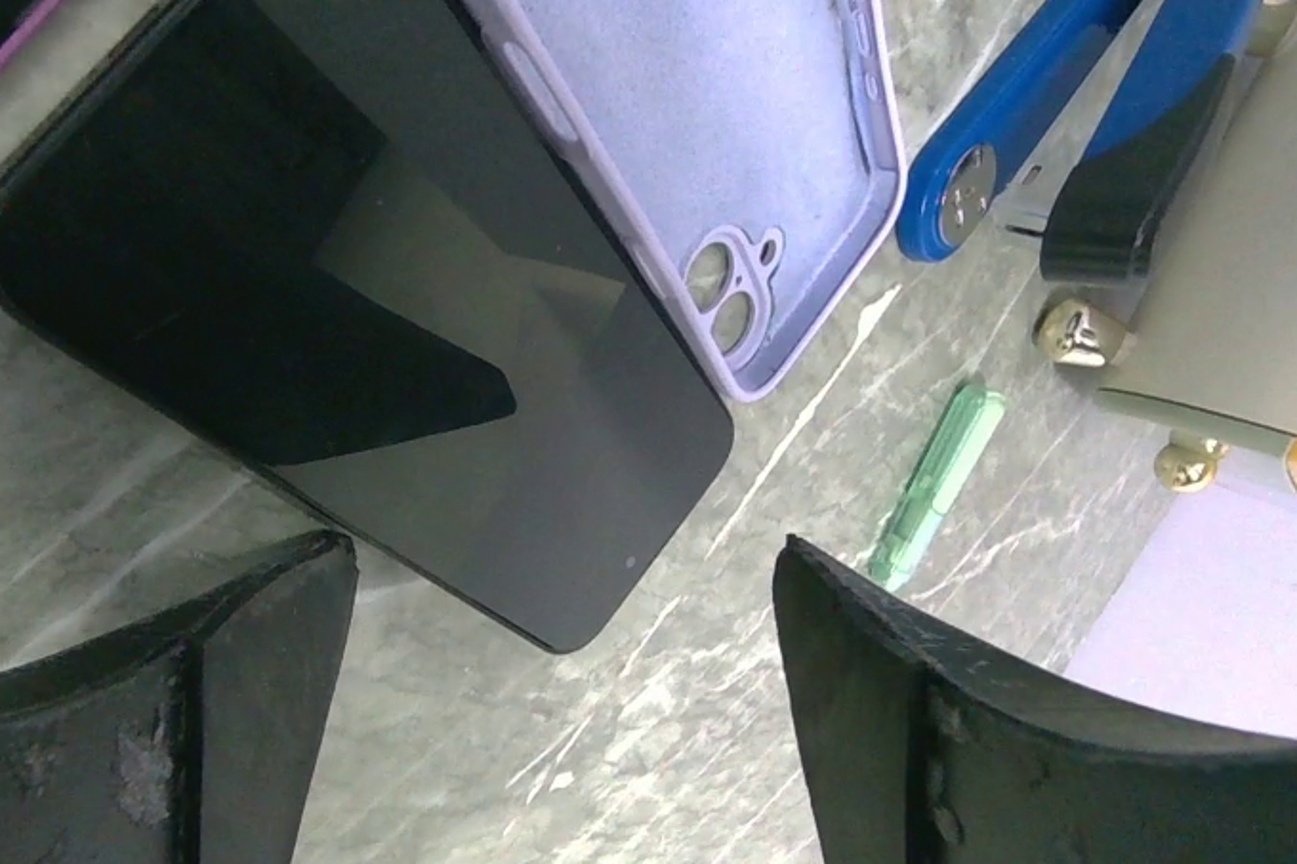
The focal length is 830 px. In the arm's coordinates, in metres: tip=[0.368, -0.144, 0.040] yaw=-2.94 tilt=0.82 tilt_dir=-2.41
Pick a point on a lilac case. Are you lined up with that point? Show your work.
Lilac case: at (706, 94)
Where the gripper would land if lowered vertically: (480, 493)
Error right in the picture ≈ 0.056 m
Error up in the picture ≈ 0.071 m
Picture right, in the arm's axes = (cos(yaw), sin(yaw)) = (cos(-2.94), sin(-2.94)) = (-0.980, -0.200)
Picture up, in the arm's axes = (-sin(yaw), cos(yaw)) = (0.200, -0.980)
Move = error right × picture right + error up × picture up = 0.056 × (-0.980, -0.200) + 0.071 × (0.200, -0.980) = (-0.041, -0.081) m
Goal = tip + move = (0.368, -0.144) + (-0.041, -0.081) = (0.327, -0.225) m
Distance to move = √((-0.041)² + (-0.081)²) = 0.091 m
Lined up (within 0.02 m)? 0.091 ≥ 0.02, so no
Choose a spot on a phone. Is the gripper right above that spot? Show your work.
Phone: at (296, 235)
Where the gripper would land if lowered vertically: (480, 493)
Error right in the picture ≈ -0.029 m
Error up in the picture ≈ 0.057 m
Picture right, in the arm's axes = (cos(yaw), sin(yaw)) = (cos(-2.94), sin(-2.94)) = (-0.980, -0.200)
Picture up, in the arm's axes = (-sin(yaw), cos(yaw)) = (0.200, -0.980)
Move = error right × picture right + error up × picture up = -0.029 × (-0.980, -0.200) + 0.057 × (0.200, -0.980) = (0.040, -0.050) m
Goal = tip + move = (0.368, -0.144) + (0.040, -0.050) = (0.408, -0.194) m
Distance to move = √(0.040² + (-0.050)²) = 0.064 m
Lined up (within 0.02 m)? 0.064 ≥ 0.02, so no
